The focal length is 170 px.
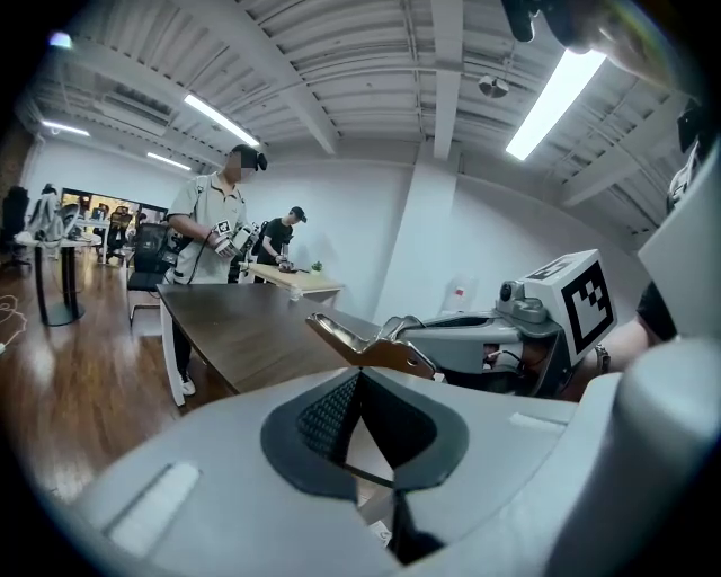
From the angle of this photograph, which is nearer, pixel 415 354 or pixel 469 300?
pixel 415 354

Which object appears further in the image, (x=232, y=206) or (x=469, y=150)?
(x=469, y=150)

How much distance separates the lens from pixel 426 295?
1.909m

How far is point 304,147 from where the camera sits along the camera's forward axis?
2.579m

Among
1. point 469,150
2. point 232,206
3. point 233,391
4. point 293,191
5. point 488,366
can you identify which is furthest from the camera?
point 293,191

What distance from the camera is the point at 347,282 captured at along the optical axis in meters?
2.433

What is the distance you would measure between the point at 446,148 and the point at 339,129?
1.666 meters

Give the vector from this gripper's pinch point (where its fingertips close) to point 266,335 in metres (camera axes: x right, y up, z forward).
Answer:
(-0.334, -0.126, 0.425)

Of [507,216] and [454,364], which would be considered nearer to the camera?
[454,364]

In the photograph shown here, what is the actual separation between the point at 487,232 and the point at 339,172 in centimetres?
232.4

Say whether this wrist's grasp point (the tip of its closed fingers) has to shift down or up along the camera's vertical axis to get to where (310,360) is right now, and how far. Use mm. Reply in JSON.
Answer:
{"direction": "down", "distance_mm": 181}

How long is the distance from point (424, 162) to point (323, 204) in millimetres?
1568

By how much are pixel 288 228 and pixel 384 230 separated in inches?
51.34

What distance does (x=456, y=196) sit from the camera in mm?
1988

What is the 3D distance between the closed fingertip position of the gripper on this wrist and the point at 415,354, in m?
0.046

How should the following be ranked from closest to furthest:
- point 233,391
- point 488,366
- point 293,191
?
point 488,366, point 233,391, point 293,191

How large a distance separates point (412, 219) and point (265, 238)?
6.027 feet

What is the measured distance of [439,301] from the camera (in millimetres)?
1871

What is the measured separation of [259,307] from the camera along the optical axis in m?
0.741

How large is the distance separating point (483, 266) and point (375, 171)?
2000 mm

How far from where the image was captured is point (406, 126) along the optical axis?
1.765 meters

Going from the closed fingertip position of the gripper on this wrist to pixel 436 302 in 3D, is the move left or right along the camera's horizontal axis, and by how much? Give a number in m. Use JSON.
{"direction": "right", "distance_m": 0.873}

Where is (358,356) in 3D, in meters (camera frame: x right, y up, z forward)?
(-0.002, -0.068, 0.151)

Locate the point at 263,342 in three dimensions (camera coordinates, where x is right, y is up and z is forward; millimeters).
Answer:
(-311, -187, 487)

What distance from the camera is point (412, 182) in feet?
6.209

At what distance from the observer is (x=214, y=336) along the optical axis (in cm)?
40.7

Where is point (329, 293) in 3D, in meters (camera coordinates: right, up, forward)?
(-0.464, -0.149, 2.522)
